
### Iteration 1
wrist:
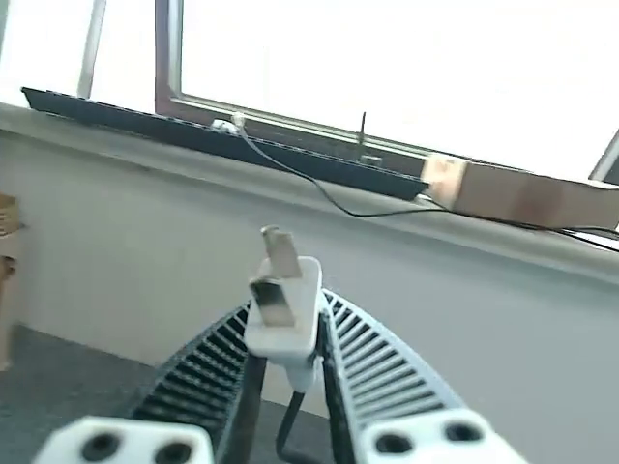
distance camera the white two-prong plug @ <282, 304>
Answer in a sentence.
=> That's 10.4 cm.

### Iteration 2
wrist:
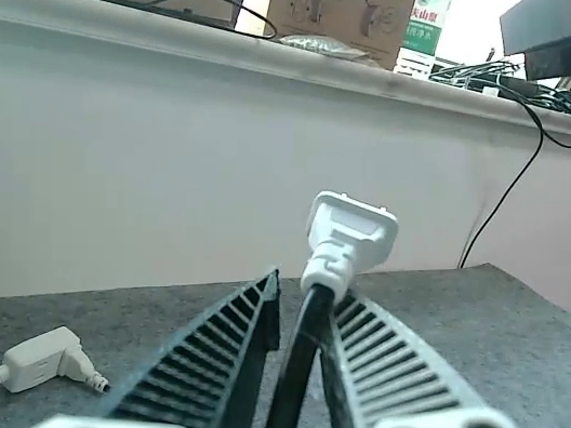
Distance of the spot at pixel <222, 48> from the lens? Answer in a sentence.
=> The spot at pixel <222, 48> sits about 41.4 cm away.
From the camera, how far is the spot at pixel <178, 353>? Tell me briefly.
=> 9.7 cm from the camera.
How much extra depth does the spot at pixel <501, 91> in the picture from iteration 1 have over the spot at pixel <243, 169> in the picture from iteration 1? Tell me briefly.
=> 23.6 cm.
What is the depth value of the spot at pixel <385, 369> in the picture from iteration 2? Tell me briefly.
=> 8.9 cm or so.
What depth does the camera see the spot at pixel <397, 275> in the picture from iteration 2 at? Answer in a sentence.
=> Its depth is about 69.7 cm.
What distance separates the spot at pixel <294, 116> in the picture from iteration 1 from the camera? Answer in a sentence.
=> It's about 80.1 cm away.
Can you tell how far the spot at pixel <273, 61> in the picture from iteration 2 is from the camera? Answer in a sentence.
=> That's 43.9 cm.
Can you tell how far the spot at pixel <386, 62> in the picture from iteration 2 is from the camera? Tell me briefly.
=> About 49.6 cm from the camera.
